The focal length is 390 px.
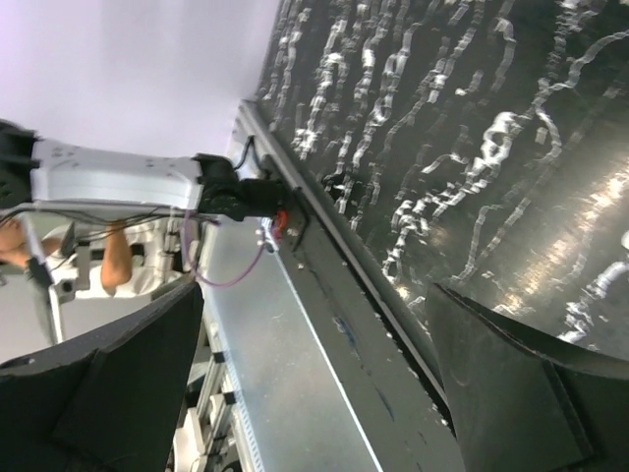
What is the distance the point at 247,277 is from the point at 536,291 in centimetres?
58.6

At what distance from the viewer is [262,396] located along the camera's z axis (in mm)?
710

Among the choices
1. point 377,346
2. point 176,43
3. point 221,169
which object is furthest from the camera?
point 176,43

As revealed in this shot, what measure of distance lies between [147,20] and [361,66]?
0.436 m

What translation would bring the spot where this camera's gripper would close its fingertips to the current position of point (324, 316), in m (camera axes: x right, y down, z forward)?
(0.011, 0.084, 0.377)

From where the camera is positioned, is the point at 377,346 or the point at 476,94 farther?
the point at 377,346

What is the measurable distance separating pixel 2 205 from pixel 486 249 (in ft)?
1.846

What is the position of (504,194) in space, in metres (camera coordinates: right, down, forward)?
(0.149, -0.037, 0.306)

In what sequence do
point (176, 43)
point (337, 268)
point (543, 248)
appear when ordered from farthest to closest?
point (176, 43)
point (337, 268)
point (543, 248)

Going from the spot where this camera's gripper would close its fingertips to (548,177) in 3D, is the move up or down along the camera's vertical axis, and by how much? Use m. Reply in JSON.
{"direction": "up", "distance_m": 0.065}

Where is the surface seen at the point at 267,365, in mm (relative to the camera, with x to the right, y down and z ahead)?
(-91, 226, 694)

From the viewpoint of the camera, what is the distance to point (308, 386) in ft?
1.849

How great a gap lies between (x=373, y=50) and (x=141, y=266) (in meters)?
1.299

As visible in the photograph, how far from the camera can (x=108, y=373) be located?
0.082m

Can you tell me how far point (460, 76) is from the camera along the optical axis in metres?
0.343

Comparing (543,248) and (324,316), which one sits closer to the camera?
(543,248)

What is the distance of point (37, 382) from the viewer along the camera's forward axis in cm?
6.2

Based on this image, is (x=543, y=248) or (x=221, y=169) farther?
(x=221, y=169)

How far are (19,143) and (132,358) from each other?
521mm

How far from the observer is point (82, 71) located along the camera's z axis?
0.680 meters

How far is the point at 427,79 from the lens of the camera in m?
0.377

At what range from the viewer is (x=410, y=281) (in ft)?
1.297

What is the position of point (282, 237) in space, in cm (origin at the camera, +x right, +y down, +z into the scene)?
(-5.9, -0.5, 63.7)

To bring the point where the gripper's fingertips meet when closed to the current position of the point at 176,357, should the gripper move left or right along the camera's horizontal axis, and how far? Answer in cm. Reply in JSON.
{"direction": "left", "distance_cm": 4.3}

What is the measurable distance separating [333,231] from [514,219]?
0.842ft

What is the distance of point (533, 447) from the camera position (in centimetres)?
7.6

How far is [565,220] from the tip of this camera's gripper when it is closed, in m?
0.212
